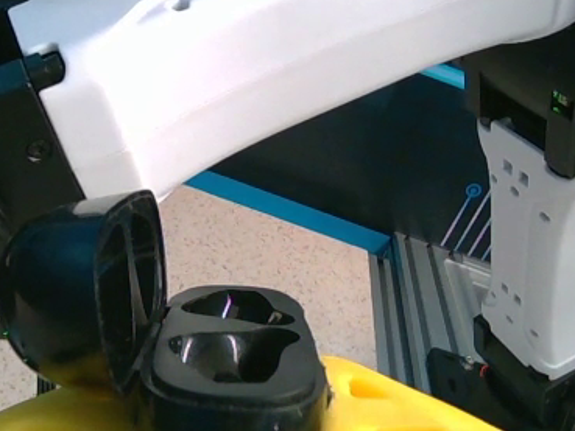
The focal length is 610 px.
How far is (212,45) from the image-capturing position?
6.21 inches

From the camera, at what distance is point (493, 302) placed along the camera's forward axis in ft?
1.383

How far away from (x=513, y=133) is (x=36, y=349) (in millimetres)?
271

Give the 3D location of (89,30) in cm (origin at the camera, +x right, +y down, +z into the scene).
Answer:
(-5.0, -4.7, 14.7)

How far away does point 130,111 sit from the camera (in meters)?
0.151

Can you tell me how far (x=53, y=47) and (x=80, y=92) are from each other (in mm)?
15

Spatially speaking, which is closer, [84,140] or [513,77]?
[84,140]

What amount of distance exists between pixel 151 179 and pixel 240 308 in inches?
3.39

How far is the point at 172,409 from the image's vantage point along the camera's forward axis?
0.061 meters

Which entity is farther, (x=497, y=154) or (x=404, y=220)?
(x=404, y=220)

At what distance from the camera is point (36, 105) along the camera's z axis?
137 millimetres

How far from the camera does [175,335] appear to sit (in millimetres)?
73

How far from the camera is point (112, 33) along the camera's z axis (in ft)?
0.477

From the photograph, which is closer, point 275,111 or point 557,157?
point 275,111

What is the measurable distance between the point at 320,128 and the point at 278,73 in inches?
22.28

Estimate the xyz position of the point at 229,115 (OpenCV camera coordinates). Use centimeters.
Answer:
(-1.7, -2.9, 17.3)

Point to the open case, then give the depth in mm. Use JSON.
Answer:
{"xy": [229, 350], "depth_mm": 74}

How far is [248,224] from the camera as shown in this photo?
26.84 inches
